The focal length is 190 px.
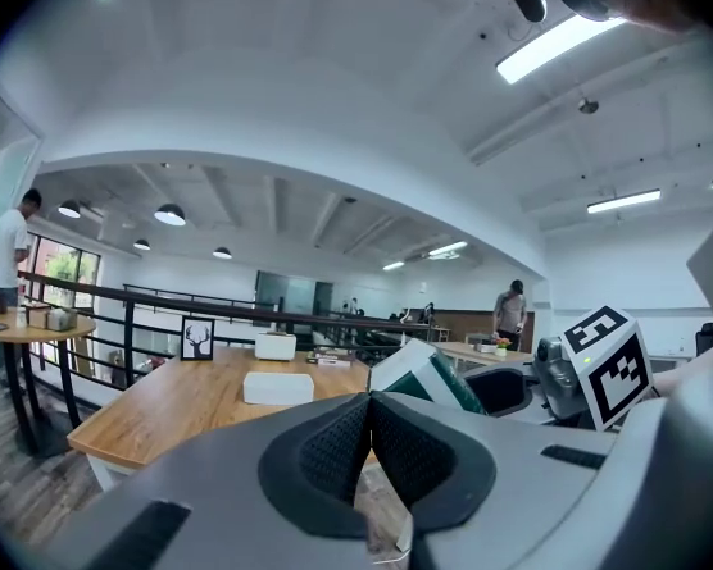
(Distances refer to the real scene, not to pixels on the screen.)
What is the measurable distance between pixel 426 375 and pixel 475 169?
3370mm

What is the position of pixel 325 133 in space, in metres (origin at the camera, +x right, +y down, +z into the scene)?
(-0.307, -1.448, 1.596)

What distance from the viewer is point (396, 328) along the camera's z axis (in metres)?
1.73

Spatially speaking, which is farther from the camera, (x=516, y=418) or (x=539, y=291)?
(x=539, y=291)

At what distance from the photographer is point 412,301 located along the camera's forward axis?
5682 mm

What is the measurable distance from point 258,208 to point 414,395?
19.386 feet

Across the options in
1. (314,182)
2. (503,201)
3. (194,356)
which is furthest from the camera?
(503,201)

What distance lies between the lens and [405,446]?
6.8cm

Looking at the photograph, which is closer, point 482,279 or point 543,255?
point 543,255

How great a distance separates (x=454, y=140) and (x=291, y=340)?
3226 mm

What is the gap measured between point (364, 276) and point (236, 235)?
13.421ft

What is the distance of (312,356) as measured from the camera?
102.4 cm

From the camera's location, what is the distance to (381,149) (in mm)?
1818

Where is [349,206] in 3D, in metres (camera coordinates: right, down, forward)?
(-0.175, -1.881, 4.501)

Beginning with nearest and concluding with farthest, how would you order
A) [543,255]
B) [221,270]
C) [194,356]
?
[194,356] → [543,255] → [221,270]

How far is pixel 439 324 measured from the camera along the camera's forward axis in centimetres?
555.5

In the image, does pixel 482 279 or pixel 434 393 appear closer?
pixel 434 393

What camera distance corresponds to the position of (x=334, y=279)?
5.99 meters

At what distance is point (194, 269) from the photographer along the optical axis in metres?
4.97

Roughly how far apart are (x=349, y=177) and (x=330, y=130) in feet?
1.95

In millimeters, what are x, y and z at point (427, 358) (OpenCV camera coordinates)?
(53, 55, 134)

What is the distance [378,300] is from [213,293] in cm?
502.6

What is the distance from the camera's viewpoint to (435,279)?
5.58 meters
